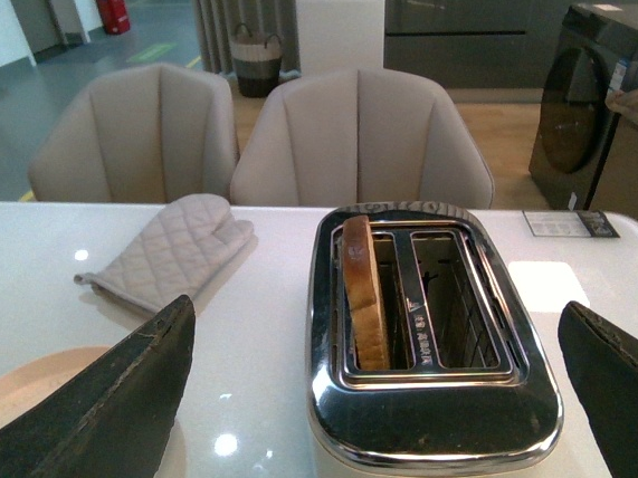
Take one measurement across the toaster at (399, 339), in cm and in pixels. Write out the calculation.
Physical size ≈ 14.8 cm
Opposite edges: (309, 342), (538, 336)
Apparent size = √((538 − 309)² + (342 − 336)²) = 229 px
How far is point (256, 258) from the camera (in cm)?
65.6
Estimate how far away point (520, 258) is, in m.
0.652
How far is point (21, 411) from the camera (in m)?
0.433
